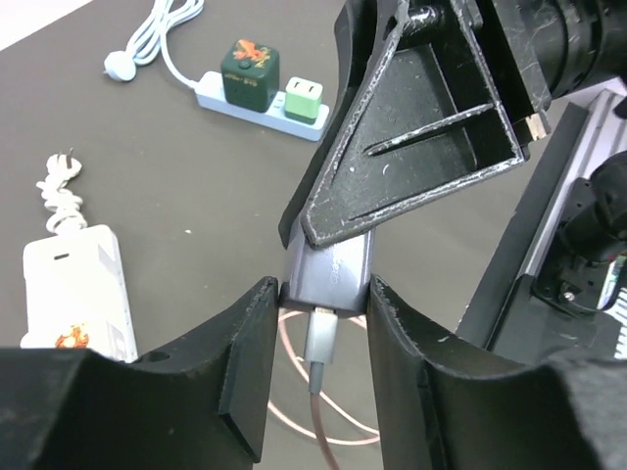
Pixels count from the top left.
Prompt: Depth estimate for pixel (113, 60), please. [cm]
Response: 50.2

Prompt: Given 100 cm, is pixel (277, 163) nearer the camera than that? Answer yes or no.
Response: yes

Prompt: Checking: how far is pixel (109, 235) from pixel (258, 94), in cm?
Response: 22.9

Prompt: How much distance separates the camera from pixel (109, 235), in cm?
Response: 38.7

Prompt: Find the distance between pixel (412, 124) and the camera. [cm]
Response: 14.2

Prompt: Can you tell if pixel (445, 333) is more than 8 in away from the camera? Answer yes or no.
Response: no

